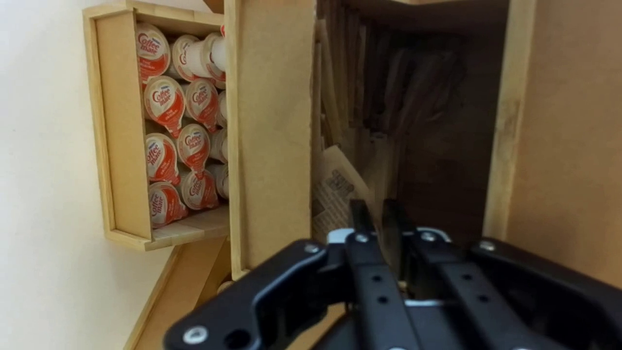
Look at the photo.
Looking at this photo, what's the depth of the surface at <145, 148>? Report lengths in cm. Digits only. 24.2
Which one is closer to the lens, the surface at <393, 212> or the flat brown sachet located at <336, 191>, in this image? surface at <393, 212>
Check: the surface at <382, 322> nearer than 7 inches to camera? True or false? true
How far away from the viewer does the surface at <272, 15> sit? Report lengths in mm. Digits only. 170
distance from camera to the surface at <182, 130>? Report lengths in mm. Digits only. 285
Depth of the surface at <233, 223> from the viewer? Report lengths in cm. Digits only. 20.4
